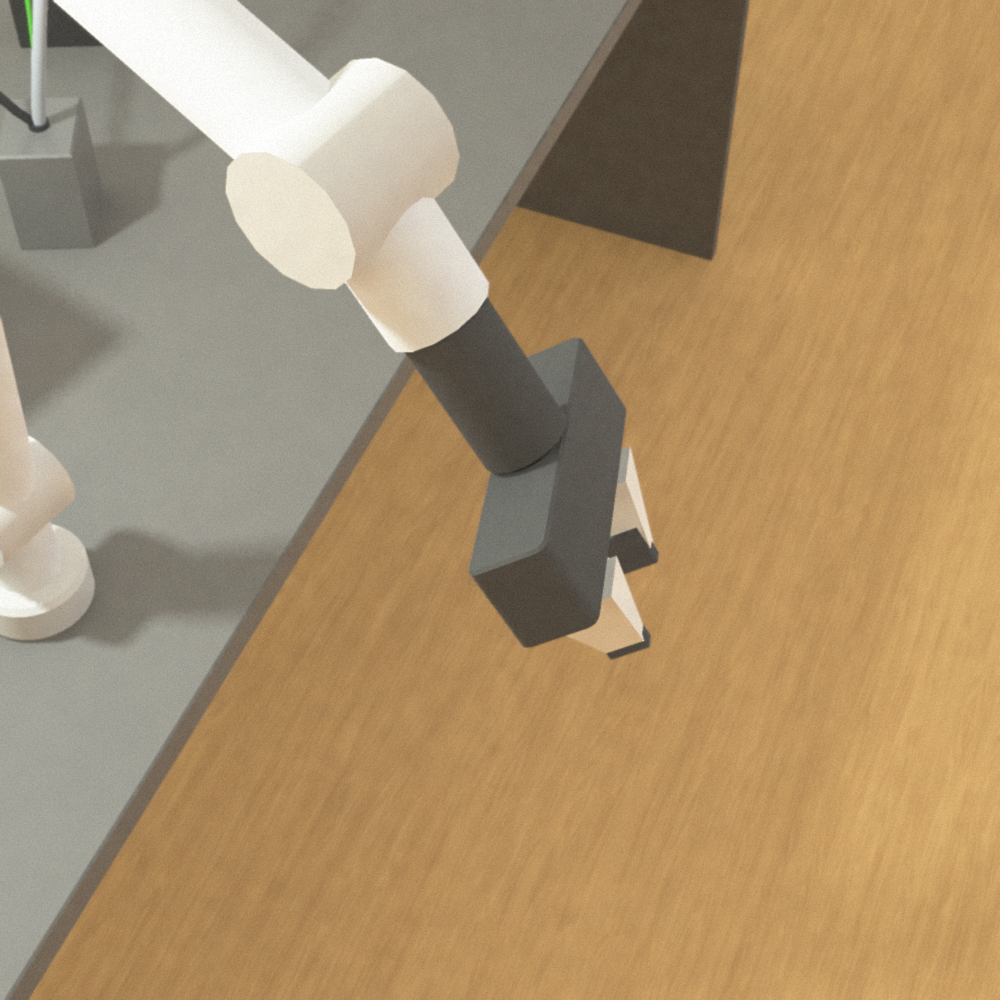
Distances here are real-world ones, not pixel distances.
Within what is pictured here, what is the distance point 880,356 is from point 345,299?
115.2cm

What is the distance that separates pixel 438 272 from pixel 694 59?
5.452 ft

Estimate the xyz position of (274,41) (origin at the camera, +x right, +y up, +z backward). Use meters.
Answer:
(-0.086, 0.174, -0.663)

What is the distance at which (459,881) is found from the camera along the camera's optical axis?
1871 mm

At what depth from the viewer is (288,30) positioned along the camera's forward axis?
163.6 cm

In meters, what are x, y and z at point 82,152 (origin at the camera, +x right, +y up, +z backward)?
(-0.338, 0.281, -1.413)

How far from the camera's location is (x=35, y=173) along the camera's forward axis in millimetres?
1382

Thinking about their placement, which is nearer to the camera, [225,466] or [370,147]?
[370,147]

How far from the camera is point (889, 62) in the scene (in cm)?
277.6

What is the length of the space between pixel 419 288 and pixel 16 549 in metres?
0.55

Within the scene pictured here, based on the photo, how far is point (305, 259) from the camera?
66.3cm

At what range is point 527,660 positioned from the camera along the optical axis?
205.1cm

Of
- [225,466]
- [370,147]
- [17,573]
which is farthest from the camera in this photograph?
[225,466]

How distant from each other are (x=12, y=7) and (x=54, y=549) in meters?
0.64

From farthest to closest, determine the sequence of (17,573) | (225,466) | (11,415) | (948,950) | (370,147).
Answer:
(948,950) → (225,466) → (17,573) → (11,415) → (370,147)

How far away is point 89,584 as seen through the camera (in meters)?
1.21

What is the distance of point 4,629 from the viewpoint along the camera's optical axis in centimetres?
118.8

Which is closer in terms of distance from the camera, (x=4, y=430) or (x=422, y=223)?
(x=422, y=223)

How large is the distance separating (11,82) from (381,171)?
105.5 cm

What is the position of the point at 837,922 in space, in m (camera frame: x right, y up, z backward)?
(0.356, -0.446, -1.843)

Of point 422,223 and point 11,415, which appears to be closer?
point 422,223

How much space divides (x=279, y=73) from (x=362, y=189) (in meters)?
0.06

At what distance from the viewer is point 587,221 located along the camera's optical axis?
8.273ft
